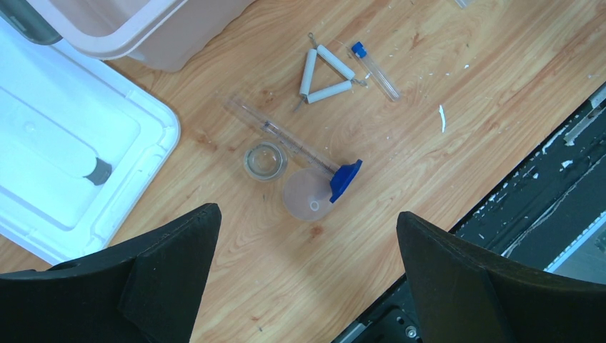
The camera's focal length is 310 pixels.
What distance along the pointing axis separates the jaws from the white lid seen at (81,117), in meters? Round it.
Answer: 0.19 m forward.
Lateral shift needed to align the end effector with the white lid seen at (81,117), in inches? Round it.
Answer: Should be 10 in to the left.
